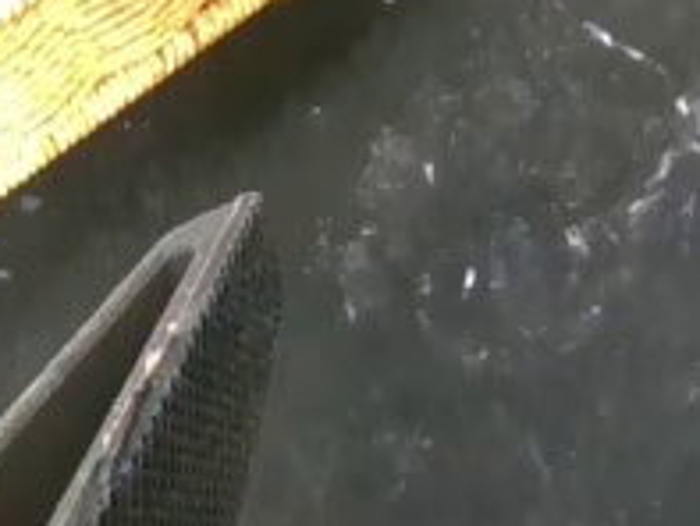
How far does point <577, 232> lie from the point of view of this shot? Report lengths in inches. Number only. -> 11.1
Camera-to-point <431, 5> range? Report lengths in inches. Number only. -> 11.8
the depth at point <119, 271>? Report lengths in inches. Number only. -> 11.3
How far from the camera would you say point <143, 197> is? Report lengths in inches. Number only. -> 11.5
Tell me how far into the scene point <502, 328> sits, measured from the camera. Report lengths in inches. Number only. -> 11.0
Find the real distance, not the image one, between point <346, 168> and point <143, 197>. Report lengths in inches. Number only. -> 1.9
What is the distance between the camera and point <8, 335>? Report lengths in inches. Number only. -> 11.2
